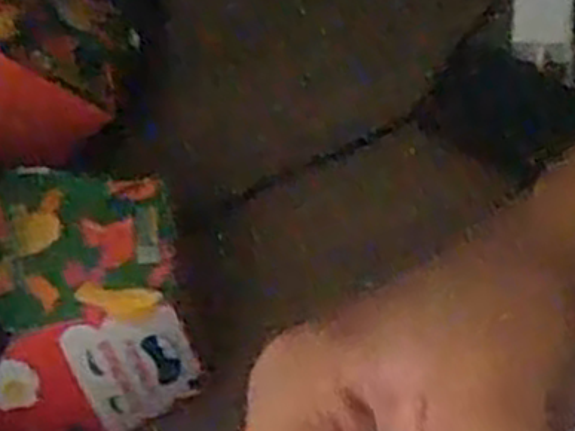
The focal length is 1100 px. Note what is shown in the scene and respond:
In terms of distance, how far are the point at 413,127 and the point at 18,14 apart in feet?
0.865

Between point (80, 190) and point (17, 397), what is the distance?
0.375 ft

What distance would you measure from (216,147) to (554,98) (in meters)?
0.238

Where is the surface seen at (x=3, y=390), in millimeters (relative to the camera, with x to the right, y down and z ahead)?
(-146, 89, 594)

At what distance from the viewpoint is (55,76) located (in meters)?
0.713

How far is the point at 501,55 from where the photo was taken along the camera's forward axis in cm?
74.6

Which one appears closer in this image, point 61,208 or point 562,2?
point 61,208

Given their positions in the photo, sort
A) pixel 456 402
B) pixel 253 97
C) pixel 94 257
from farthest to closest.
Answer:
1. pixel 253 97
2. pixel 94 257
3. pixel 456 402

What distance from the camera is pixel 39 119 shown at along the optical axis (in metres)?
0.716

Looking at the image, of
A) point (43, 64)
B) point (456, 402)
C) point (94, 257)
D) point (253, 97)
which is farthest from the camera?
point (253, 97)

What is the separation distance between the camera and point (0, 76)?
2.260 feet

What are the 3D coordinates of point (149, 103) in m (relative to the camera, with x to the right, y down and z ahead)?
(-0.093, -0.076, 0.752)

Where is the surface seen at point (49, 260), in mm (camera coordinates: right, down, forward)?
(-123, 23, 593)

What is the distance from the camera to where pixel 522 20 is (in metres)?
0.748

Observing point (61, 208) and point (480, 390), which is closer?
point (480, 390)

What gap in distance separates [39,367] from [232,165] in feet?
0.759

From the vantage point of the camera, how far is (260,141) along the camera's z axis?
2.564 ft

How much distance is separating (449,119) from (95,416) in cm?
29.7

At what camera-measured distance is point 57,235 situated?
0.604 m

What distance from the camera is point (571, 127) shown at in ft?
2.410

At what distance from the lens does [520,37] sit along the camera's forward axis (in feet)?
2.451

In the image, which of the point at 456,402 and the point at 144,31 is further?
the point at 144,31

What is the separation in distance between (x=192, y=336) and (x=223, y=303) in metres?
0.024
